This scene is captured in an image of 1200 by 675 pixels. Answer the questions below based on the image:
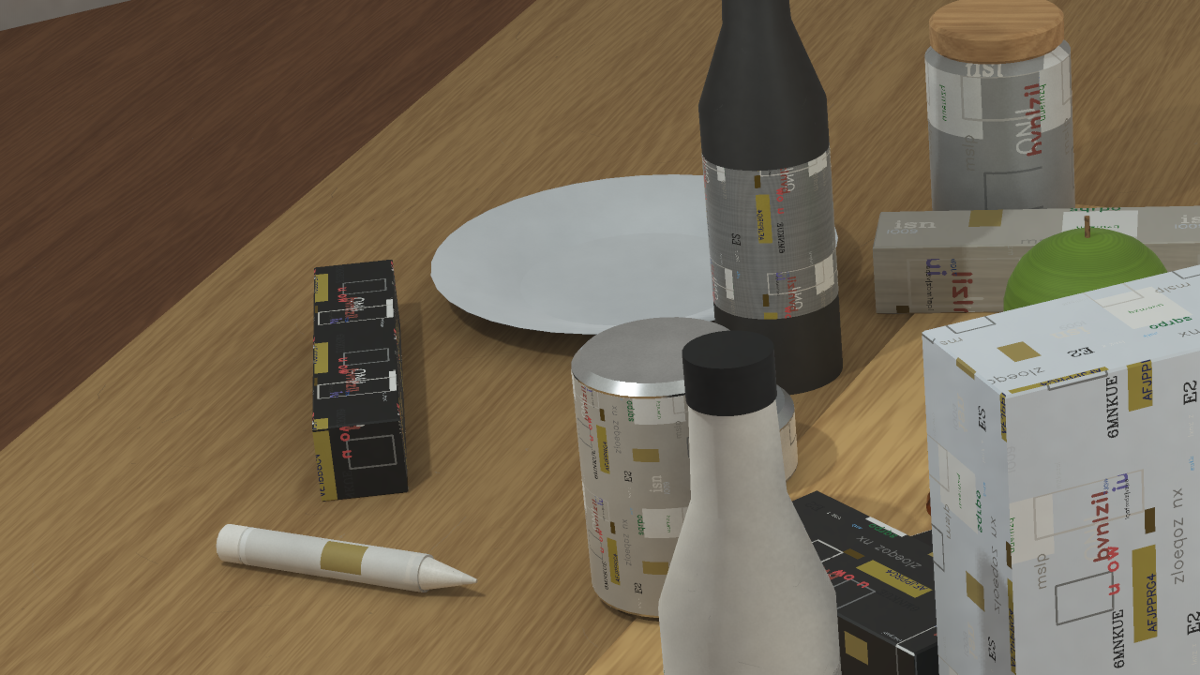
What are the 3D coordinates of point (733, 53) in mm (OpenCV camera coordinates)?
(61, -130, 1557)

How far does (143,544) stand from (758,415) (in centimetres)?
50.1

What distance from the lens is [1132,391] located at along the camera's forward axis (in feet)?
3.543

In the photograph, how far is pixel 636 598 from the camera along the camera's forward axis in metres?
1.412

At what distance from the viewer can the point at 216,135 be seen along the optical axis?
12.808 ft

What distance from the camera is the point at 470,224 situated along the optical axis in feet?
5.880

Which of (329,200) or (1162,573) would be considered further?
(329,200)

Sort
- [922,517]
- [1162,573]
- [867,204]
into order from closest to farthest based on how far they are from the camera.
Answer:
[1162,573] < [922,517] < [867,204]

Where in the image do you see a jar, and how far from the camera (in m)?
(999, 107), 1.694 m

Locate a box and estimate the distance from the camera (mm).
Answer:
(358, 382), 1576 mm

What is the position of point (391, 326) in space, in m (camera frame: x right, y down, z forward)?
(-0.100, -0.005, 1.632)

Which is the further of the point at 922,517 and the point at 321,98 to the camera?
the point at 321,98

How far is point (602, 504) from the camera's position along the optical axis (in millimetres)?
1404

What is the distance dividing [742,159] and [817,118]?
1.59 inches

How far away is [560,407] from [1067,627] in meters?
0.548

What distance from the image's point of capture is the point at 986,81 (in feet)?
5.541

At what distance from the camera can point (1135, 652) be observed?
111.8cm

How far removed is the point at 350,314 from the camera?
1649 mm

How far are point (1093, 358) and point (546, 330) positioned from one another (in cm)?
60.2
